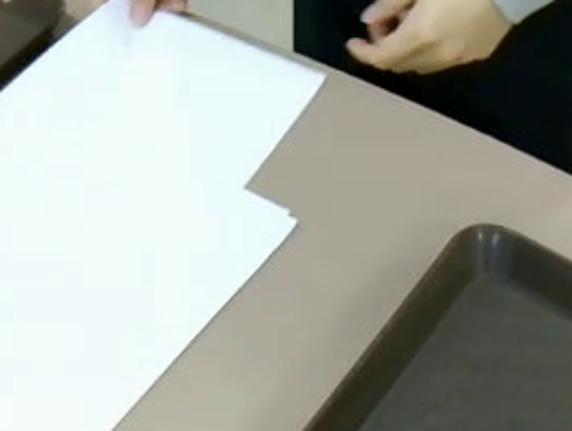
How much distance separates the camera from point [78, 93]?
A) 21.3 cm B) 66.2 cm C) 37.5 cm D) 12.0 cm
B) 66.2 cm
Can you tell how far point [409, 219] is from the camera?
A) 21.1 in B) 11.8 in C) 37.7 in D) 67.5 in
A) 21.1 in
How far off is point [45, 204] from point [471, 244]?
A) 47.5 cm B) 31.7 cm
B) 31.7 cm
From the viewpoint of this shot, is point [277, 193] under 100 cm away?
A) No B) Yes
B) Yes
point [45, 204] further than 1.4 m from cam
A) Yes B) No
B) No
